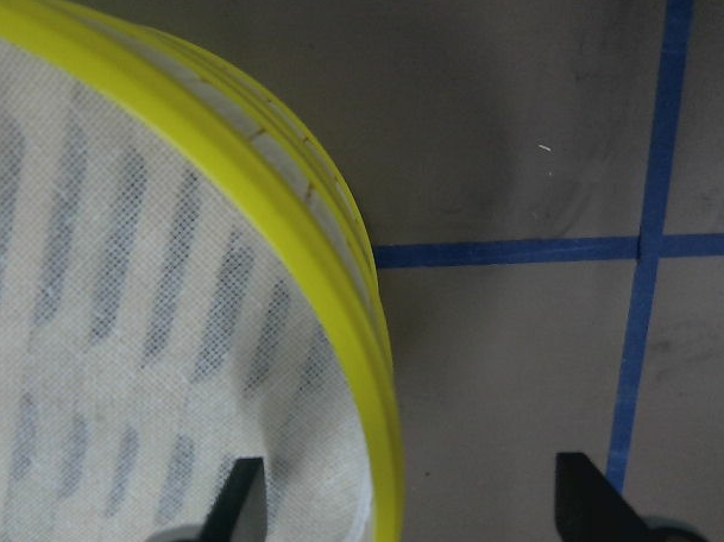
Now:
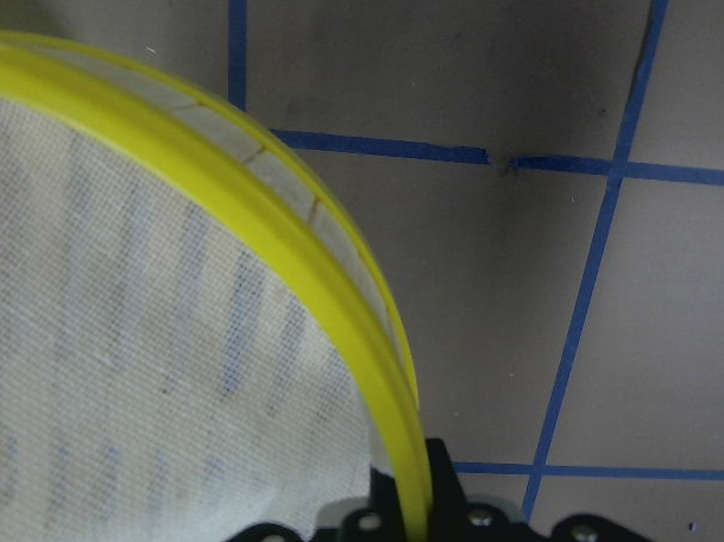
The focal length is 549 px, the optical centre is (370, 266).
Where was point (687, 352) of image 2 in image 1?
out of view
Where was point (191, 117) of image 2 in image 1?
moved
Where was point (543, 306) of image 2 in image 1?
out of view
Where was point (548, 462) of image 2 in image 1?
out of view
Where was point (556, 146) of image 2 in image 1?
out of view
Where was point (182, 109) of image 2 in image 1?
moved
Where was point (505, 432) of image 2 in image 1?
out of view
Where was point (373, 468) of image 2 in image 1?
on the gripper
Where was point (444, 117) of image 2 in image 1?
out of view
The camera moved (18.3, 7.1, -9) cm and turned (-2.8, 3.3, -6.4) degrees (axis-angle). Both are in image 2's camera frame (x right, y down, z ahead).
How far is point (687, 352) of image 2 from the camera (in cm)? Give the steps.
Match in image 1: out of view, so can't triangulate
Estimated depth ≈ 40.0 cm
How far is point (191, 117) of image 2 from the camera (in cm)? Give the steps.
Match in image 1: it moved, so can't triangulate
Estimated depth ≈ 10.2 cm
